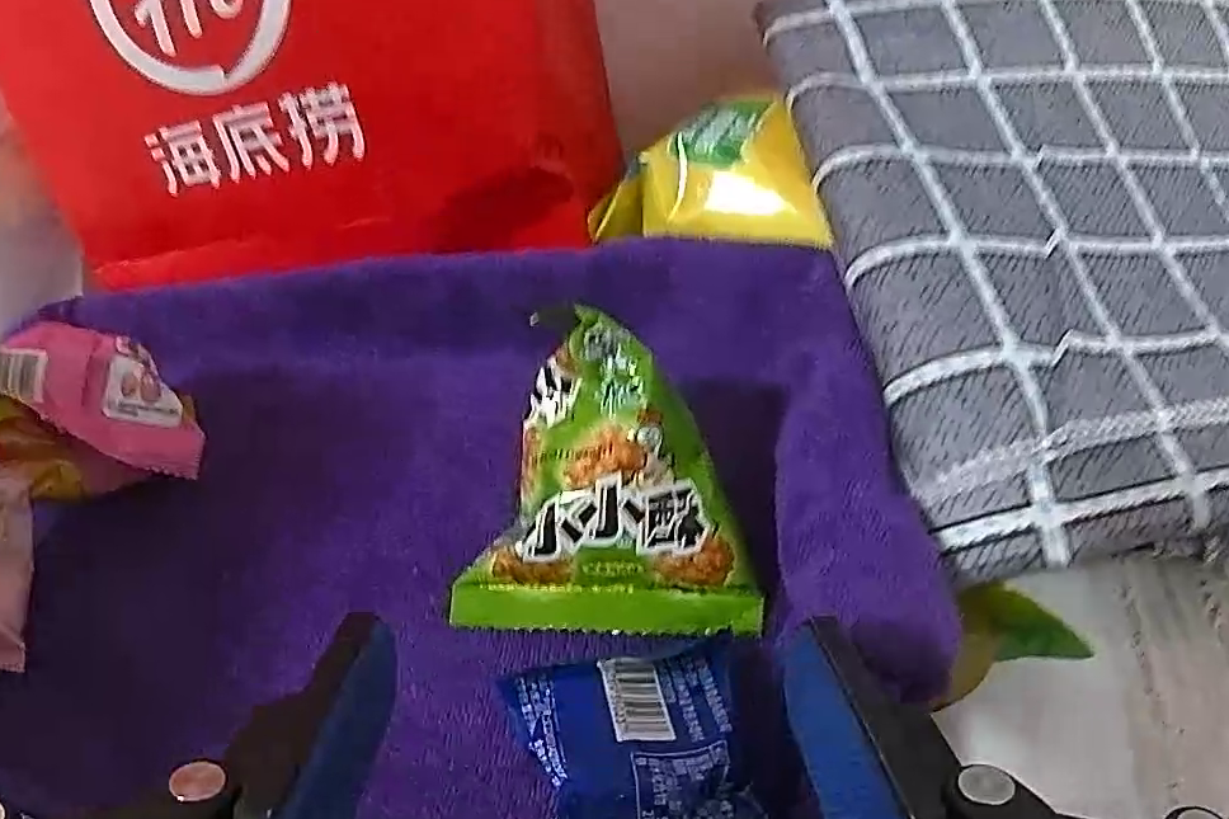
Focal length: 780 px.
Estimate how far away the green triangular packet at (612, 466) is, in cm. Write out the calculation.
Physical size ≈ 7.2 cm
Endpoints: (605, 633), (619, 323)
Apparent size = √((619 - 605)² + (633 - 323)²) = 310 px
Depth = focal length · physical size / apparent size = 780 · 7.2 / 310 = 18.1 cm
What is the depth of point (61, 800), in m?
0.16
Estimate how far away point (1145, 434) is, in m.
0.16
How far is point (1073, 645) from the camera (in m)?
0.16
